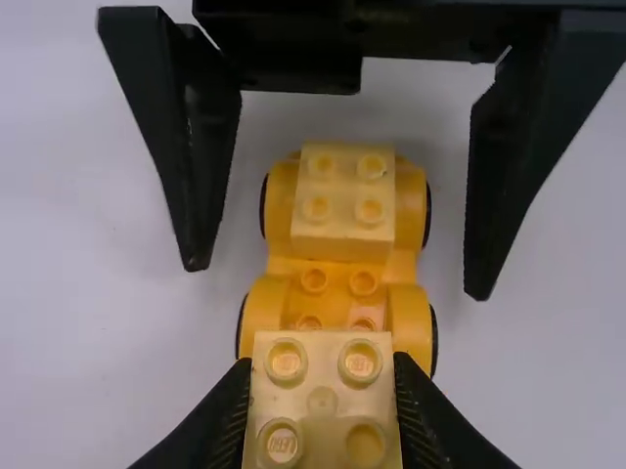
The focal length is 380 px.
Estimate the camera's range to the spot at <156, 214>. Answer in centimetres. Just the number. 16.3
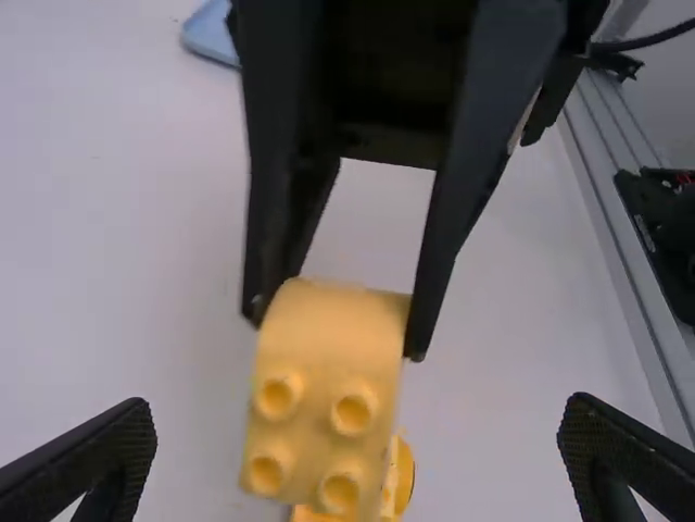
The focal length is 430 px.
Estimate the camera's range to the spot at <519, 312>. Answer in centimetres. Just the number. 34.3
